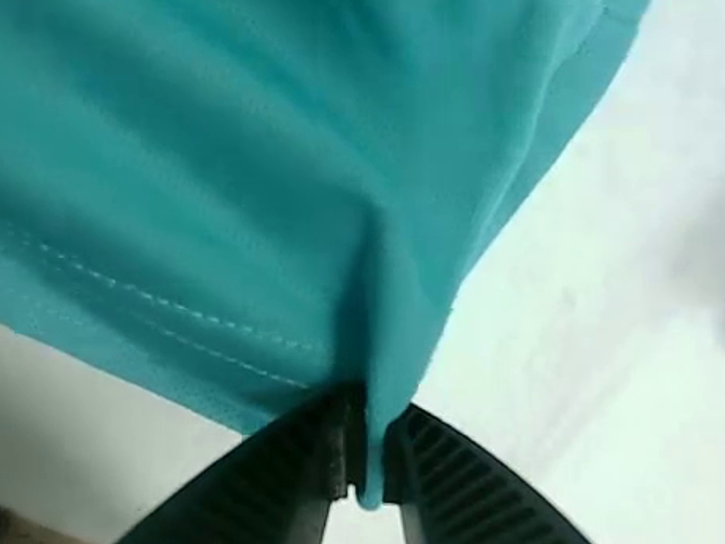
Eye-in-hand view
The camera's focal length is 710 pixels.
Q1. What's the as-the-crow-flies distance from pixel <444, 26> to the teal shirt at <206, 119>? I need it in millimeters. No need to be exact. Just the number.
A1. 43

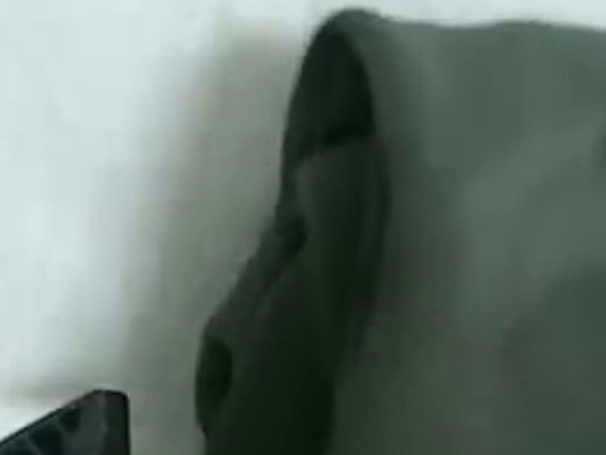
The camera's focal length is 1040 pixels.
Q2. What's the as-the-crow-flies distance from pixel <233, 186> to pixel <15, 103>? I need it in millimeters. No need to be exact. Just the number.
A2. 26

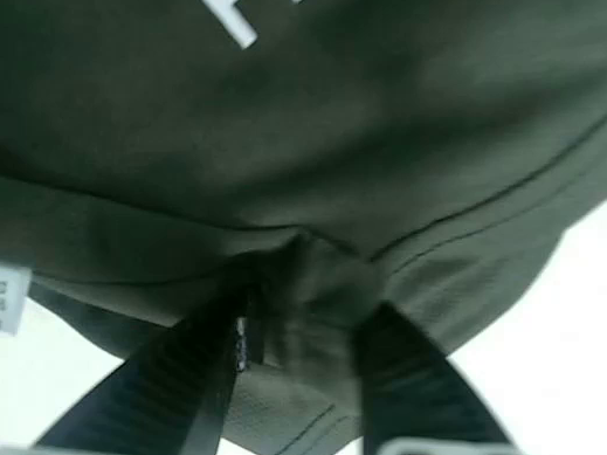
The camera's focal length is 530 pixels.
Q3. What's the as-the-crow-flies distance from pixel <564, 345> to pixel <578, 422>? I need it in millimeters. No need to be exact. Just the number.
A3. 33

